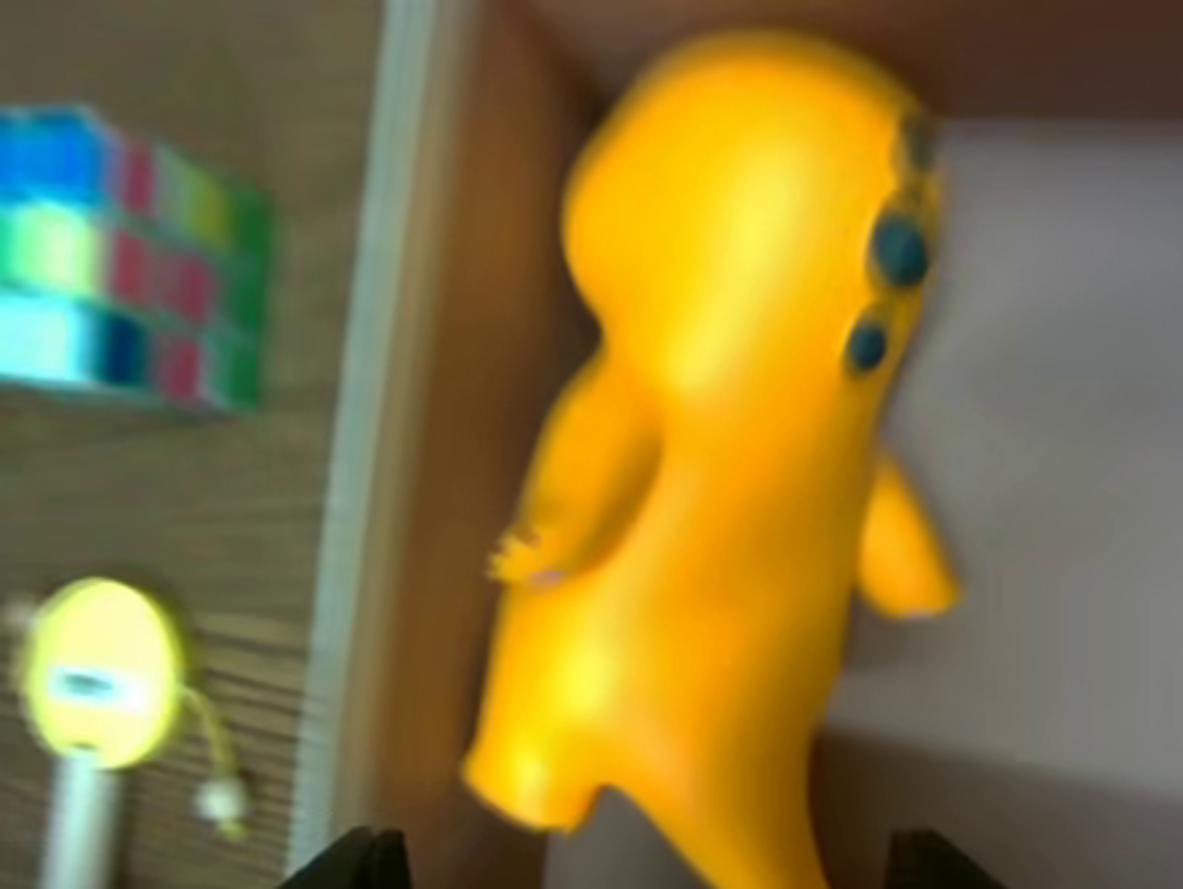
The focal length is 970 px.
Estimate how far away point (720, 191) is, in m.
0.152
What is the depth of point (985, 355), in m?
0.196
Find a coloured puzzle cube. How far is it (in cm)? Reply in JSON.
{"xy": [78, 272], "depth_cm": 20.2}
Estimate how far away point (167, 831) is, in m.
0.263
